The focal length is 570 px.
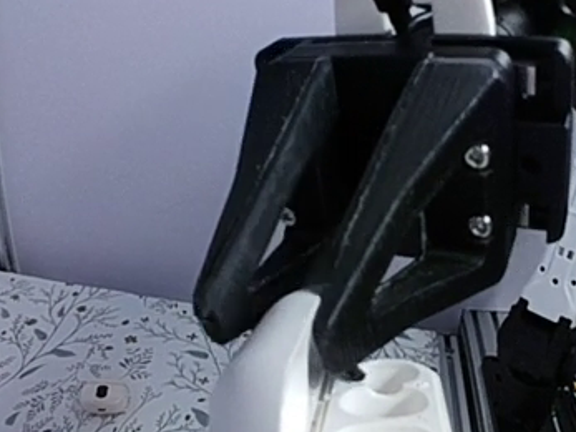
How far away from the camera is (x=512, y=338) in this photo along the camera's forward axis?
20.19 inches

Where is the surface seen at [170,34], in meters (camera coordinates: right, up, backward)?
(-0.153, 0.226, -0.681)

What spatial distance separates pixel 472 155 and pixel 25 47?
2.485 ft

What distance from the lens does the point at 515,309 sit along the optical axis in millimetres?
508

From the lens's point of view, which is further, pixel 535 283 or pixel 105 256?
pixel 105 256

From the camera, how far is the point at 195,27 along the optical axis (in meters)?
0.67

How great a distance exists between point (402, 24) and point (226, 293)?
89 mm

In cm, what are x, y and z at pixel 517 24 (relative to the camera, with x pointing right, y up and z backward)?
(9.4, 8.1, -21.4)

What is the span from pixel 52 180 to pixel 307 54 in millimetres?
732

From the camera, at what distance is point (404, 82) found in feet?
0.48

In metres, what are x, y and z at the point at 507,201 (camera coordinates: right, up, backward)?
(0.060, 0.004, -0.147)

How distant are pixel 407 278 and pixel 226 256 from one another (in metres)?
0.05

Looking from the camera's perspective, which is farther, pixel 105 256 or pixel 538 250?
pixel 105 256

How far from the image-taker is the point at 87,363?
0.65 metres

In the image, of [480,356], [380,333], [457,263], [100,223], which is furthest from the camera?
[100,223]

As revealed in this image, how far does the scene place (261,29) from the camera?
65.9 centimetres

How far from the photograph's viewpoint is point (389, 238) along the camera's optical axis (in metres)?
0.11

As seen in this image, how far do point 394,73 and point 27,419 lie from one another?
57.1 centimetres

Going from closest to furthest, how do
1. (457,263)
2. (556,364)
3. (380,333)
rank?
(380,333), (457,263), (556,364)

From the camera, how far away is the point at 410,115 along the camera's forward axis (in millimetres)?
125

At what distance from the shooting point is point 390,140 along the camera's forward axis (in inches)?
4.83

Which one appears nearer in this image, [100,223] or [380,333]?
[380,333]

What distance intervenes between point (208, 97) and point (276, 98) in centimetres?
57.8
